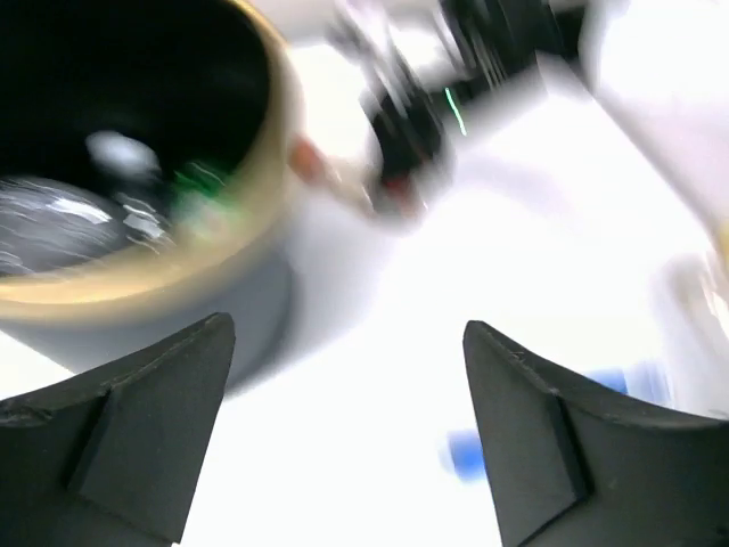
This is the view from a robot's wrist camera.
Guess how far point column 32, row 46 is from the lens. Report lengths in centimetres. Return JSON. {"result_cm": 28.4}
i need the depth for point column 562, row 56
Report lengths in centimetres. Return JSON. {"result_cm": 29.3}
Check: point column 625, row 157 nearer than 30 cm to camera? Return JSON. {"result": false}
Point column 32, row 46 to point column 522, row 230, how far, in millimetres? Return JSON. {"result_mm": 488}
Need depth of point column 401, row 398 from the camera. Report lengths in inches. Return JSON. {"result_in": 17.1}
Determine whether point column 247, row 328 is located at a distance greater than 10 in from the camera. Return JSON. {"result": true}
